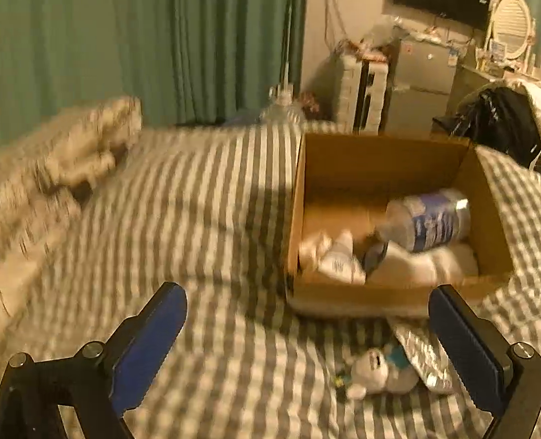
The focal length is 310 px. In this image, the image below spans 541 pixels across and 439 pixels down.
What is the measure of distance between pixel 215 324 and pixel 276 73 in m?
2.058

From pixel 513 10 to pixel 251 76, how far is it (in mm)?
2048

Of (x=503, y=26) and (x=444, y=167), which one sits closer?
(x=444, y=167)

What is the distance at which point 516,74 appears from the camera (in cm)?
140.5

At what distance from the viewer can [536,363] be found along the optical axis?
2.01 inches

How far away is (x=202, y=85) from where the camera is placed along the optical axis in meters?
2.051

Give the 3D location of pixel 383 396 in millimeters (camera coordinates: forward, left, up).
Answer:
(247, -104, -176)

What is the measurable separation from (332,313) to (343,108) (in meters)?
1.583

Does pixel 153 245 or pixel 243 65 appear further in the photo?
pixel 243 65

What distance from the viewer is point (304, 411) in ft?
0.706

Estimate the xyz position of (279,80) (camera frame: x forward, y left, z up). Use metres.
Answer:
(2.018, -0.044, 0.985)

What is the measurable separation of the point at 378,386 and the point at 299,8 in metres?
2.104

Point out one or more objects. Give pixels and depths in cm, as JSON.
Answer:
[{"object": "striped bedspread", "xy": [220, 209], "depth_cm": 36.4}, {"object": "small white plush toy", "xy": [381, 372], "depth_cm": 23.9}, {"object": "cardboard box", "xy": [319, 169], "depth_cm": 38.3}, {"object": "silvery crinkled packet", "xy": [423, 352], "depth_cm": 23.8}, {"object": "plastic bottle", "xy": [428, 221], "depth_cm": 29.0}]

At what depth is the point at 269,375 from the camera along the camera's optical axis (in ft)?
0.742

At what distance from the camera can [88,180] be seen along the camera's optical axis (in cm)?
39.7

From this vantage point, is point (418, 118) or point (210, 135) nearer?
point (210, 135)

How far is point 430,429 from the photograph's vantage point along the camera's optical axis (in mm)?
203

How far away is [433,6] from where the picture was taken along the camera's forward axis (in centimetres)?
143.5
